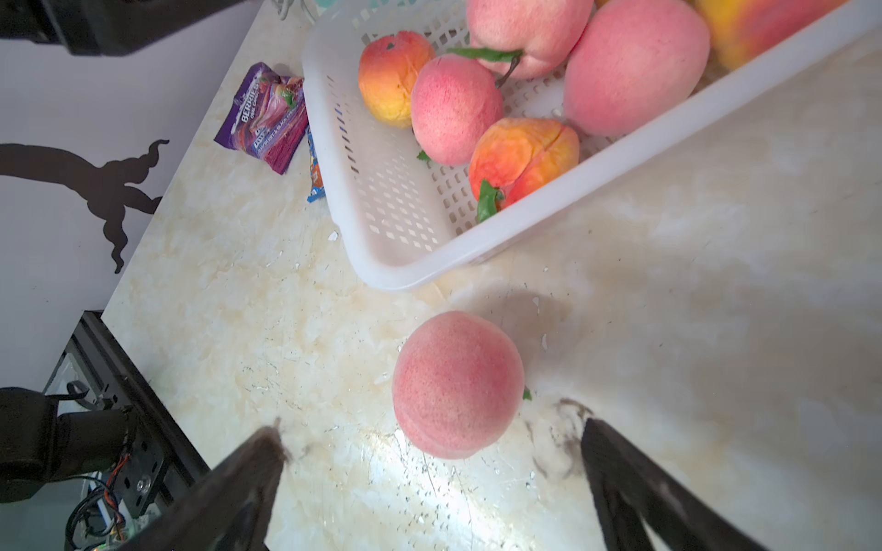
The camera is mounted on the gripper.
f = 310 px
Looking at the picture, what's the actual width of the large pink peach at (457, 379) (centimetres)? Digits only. 7.3
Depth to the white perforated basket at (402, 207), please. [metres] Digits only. 0.249
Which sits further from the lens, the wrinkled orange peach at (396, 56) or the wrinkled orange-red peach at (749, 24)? wrinkled orange peach
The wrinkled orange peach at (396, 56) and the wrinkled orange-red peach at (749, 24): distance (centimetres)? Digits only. 22.5
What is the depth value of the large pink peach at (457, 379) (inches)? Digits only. 6.4
